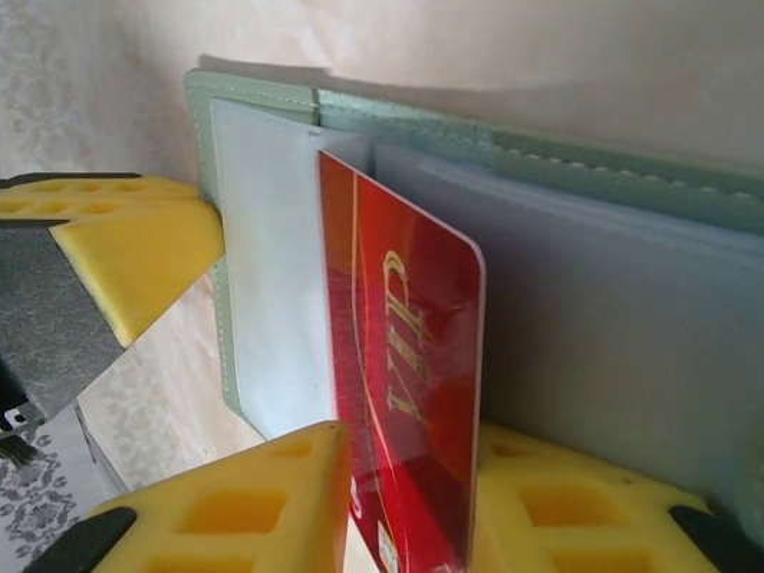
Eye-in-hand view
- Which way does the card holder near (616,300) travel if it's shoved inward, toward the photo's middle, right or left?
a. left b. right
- a. left
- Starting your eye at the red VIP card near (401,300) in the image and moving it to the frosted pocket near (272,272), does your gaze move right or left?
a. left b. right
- a. left
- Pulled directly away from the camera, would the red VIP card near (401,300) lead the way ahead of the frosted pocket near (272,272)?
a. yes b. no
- b. no
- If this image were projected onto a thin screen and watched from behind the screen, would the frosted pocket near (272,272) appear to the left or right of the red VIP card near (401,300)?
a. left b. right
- b. right
